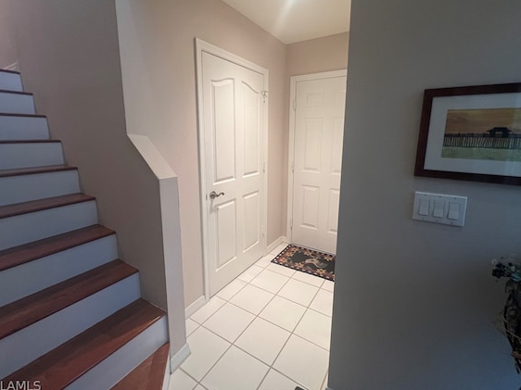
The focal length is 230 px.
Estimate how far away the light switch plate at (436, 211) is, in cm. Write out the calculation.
Opposite edges: (412, 206), (465, 212)
Physical span ≈ 20.4 cm
Span in the image = √((465 − 412)² + (212 − 206)²) = 53 px
Depth = focal length × physical span / span in the image = 230 × 20.4 / 53 = 88.5 cm
